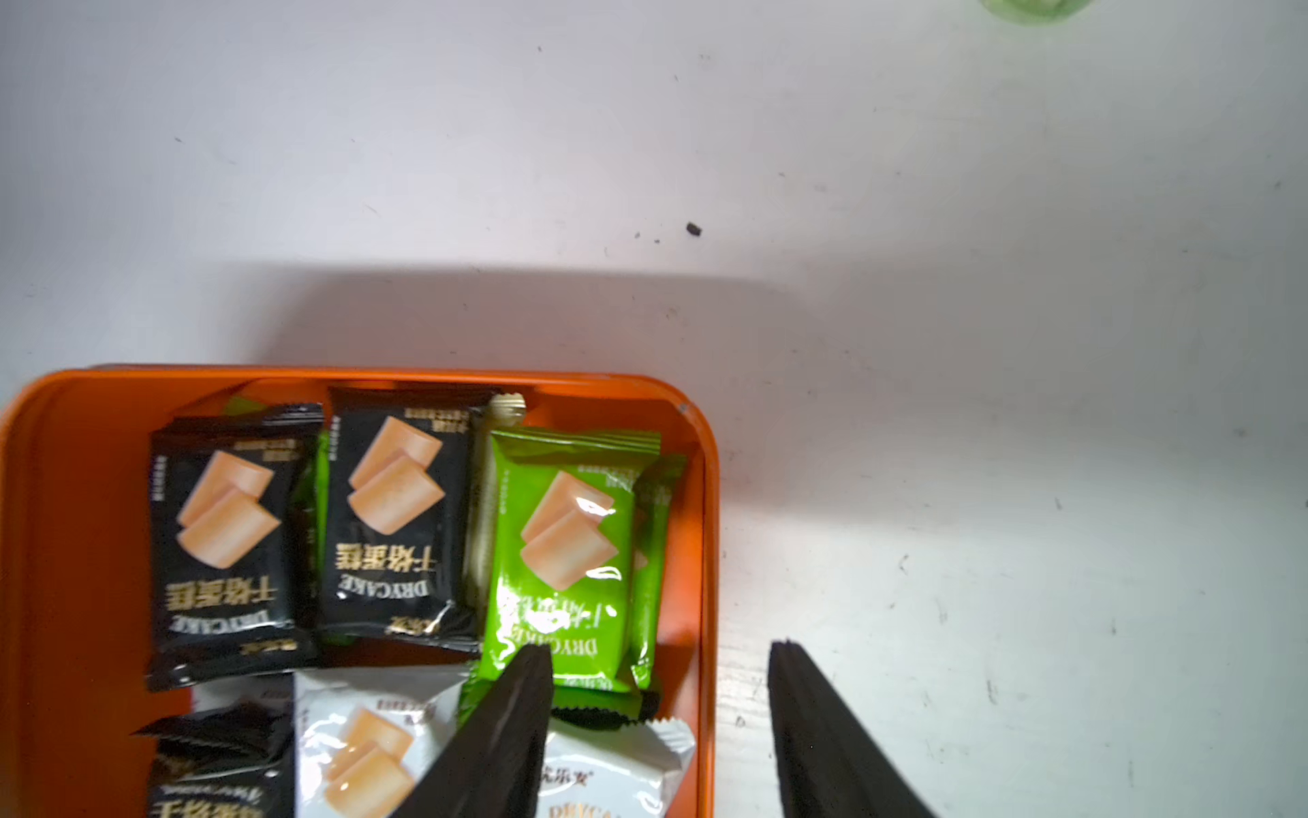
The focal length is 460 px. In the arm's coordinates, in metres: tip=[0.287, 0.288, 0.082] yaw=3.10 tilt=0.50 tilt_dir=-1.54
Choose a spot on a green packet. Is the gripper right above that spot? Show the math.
Green packet: at (661, 478)
Going straight down, the gripper lands at: (662, 578)
Offset right in the picture ~ 0.000 m
Offset up in the picture ~ 0.030 m
Picture right, in the arm's axes = (cos(yaw), sin(yaw)) = (cos(3.10), sin(3.10)) = (-0.999, 0.042)
Picture up, in the arm's axes = (-sin(yaw), cos(yaw)) = (-0.042, -0.999)
Move = offset right * picture right + offset up * picture up = 0.000 * (-0.999, 0.042) + 0.030 * (-0.042, -0.999) = (-0.001, -0.030) m
Goal = tip + move = (0.287, 0.288) + (-0.001, -0.030) = (0.286, 0.258) m
Length of the move = sqrt((-0.001)**2 + (-0.030)**2) = 0.030 m
Lined up (within 0.02 m)? 0.030 >= 0.02, so no
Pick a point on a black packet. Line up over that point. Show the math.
Black packet: at (229, 611)
Going straight down, the gripper lands at: (662, 578)
Offset right in the picture ~ -0.129 m
Offset up in the picture ~ -0.006 m
Picture right, in the arm's axes = (cos(yaw), sin(yaw)) = (cos(3.10), sin(3.10)) = (-0.999, 0.042)
Picture up, in the arm's axes = (-sin(yaw), cos(yaw)) = (-0.042, -0.999)
Move = offset right * picture right + offset up * picture up = -0.129 * (-0.999, 0.042) + (-0.006) * (-0.042, -0.999) = (0.129, 0.001) m
Goal = tip + move = (0.287, 0.288) + (0.129, 0.001) = (0.416, 0.289) m
Length of the move = sqrt(0.129**2 + 0.001**2) = 0.129 m
Lined up to begin with (within 0.02 m)? 0.129 >= 0.02, so no
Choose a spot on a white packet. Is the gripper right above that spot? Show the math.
White packet: at (375, 717)
Going straight down, the gripper lands at: (662, 578)
Offset right in the picture ~ -0.084 m
Offset up in the picture ~ -0.035 m
Picture right, in the arm's axes = (cos(yaw), sin(yaw)) = (cos(3.10), sin(3.10)) = (-0.999, 0.042)
Picture up, in the arm's axes = (-sin(yaw), cos(yaw)) = (-0.042, -0.999)
Move = offset right * picture right + offset up * picture up = -0.084 * (-0.999, 0.042) + (-0.035) * (-0.042, -0.999) = (0.085, 0.031) m
Goal = tip + move = (0.287, 0.288) + (0.085, 0.031) = (0.372, 0.319) m
Length of the move = sqrt(0.085**2 + 0.031**2) = 0.090 m
Lined up (within 0.02 m)? 0.090 >= 0.02, so no
